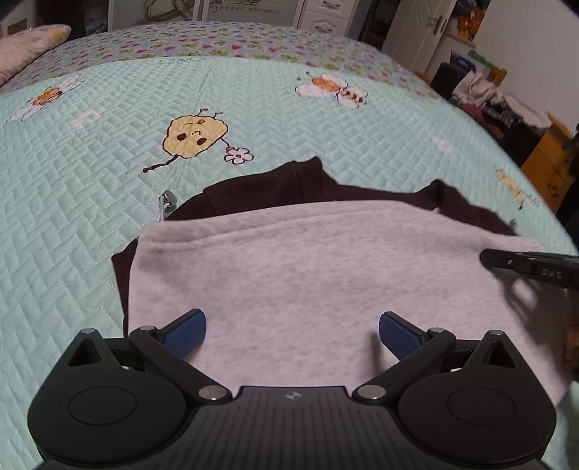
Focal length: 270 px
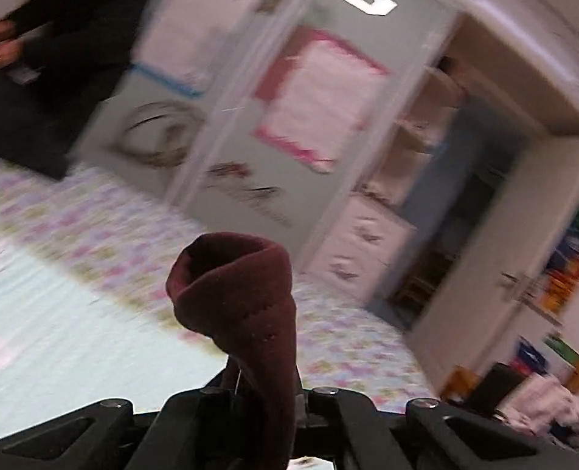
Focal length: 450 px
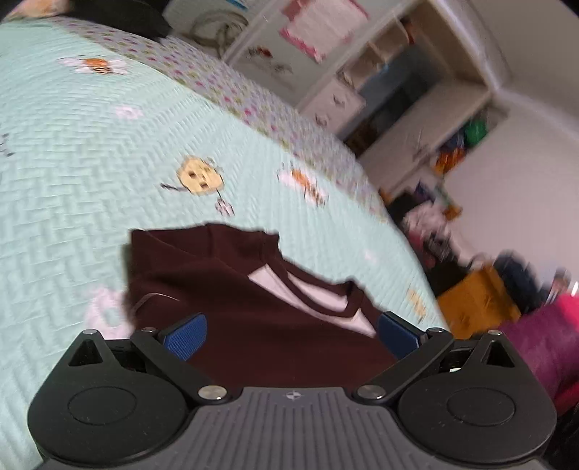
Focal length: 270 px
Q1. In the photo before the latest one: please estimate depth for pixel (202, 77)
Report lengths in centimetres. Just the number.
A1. 215.7

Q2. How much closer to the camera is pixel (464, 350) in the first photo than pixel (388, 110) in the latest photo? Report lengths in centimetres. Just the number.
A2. 365.5

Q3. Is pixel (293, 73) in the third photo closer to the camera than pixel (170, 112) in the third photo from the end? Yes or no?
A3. no

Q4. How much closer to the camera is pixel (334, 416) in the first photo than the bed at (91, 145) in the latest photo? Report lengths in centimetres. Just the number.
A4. 19.6

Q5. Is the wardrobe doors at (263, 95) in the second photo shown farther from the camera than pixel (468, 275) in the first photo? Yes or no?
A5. yes

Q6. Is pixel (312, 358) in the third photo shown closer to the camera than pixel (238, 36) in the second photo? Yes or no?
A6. yes

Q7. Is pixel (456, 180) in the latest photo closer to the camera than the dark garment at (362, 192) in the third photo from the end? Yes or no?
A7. no

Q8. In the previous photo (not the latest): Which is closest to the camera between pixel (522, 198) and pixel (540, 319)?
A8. pixel (540, 319)

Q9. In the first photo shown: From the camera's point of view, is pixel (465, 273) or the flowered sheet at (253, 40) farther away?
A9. flowered sheet at (253, 40)

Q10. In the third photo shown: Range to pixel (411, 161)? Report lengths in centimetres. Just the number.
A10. 239.0

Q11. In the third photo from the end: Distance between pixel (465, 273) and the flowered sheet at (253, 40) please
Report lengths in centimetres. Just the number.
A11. 85.2

